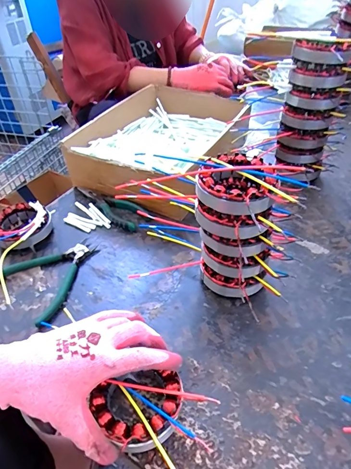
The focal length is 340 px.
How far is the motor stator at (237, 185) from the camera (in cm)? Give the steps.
Edge pixels: (195, 192), (269, 192)
Actual span ~ 7.9 cm
Span in pixels = 269 - 195 = 74 px
Distance from the camera = focal length * actual span / span in pixels = 340 * 7.9 / 74 = 36.3 cm
